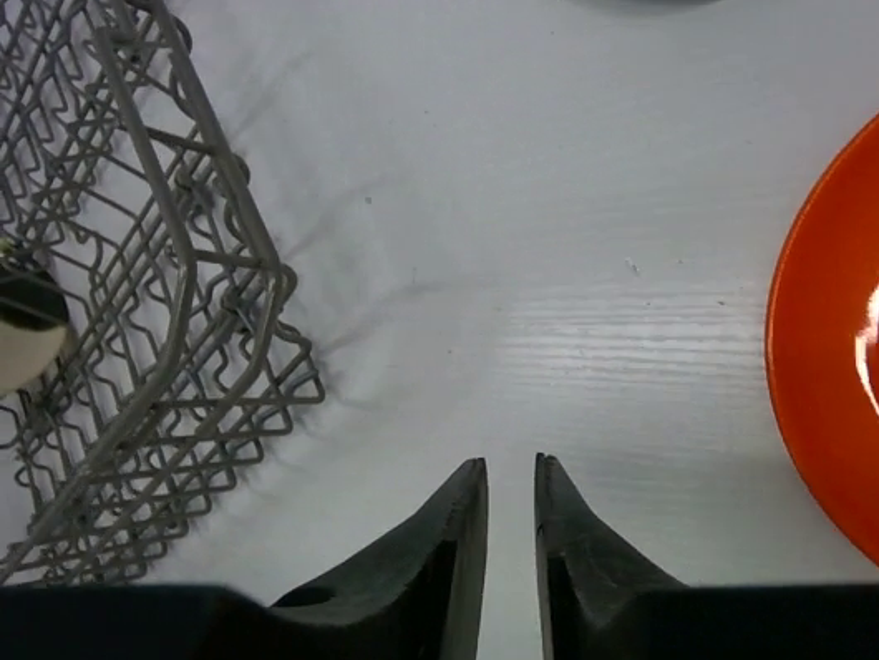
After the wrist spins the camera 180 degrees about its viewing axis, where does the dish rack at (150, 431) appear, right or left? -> right
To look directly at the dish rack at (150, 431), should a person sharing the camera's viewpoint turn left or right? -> left
